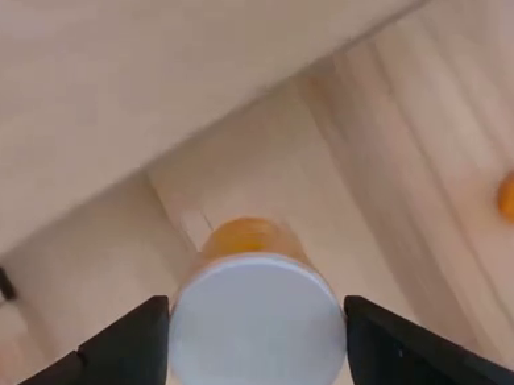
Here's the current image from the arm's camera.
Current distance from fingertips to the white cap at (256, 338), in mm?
7mm

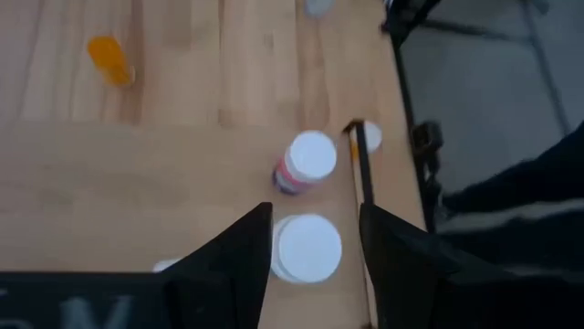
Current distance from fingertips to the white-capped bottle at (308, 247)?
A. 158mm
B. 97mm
B

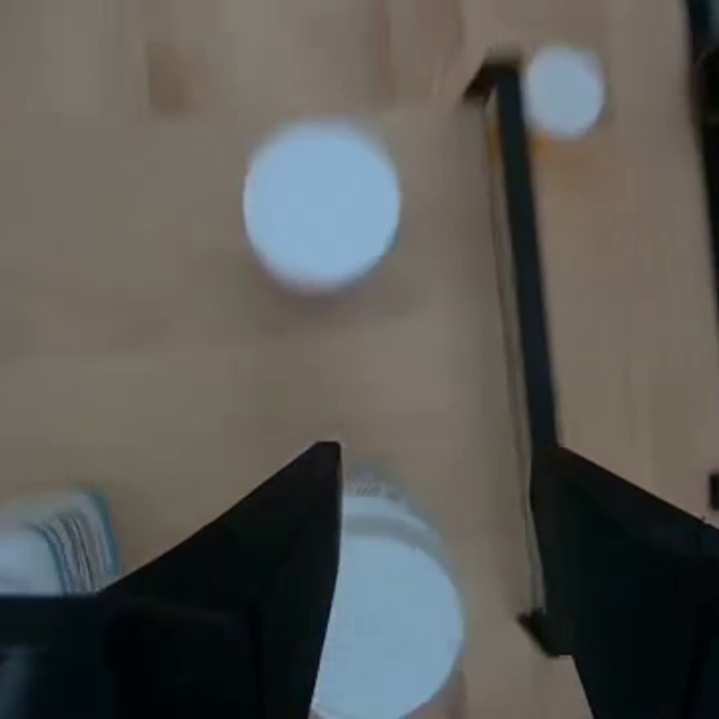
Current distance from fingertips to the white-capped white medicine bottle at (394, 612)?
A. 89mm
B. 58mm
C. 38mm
B

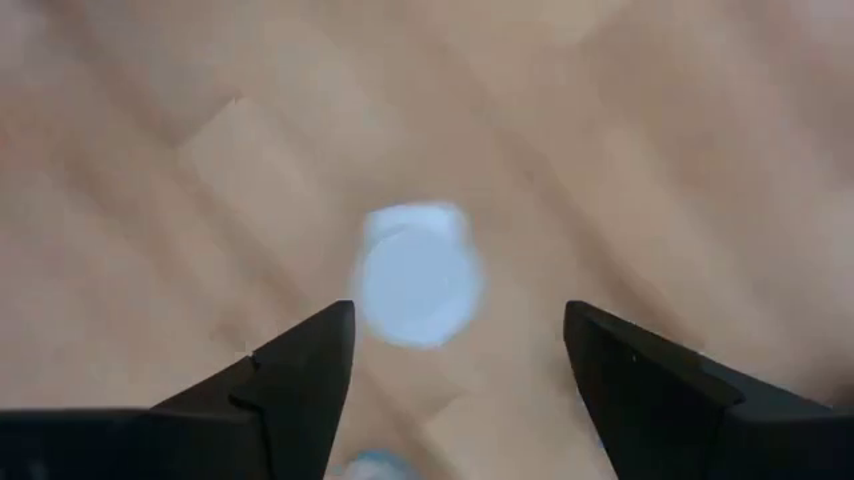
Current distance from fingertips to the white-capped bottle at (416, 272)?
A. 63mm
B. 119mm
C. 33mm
C

